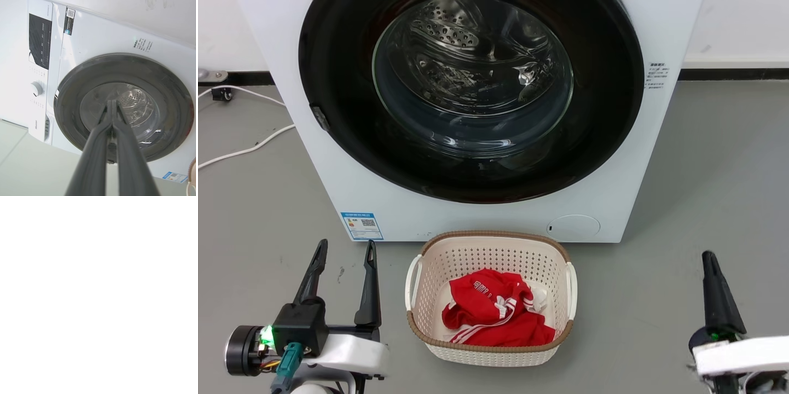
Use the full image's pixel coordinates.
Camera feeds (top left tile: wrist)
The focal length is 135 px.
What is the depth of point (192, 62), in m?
0.39
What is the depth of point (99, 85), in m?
0.45
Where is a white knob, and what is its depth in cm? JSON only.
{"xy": [36, 88], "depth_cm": 49.6}
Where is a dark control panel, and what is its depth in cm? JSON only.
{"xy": [40, 41], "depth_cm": 42.0}
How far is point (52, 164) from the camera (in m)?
1.23
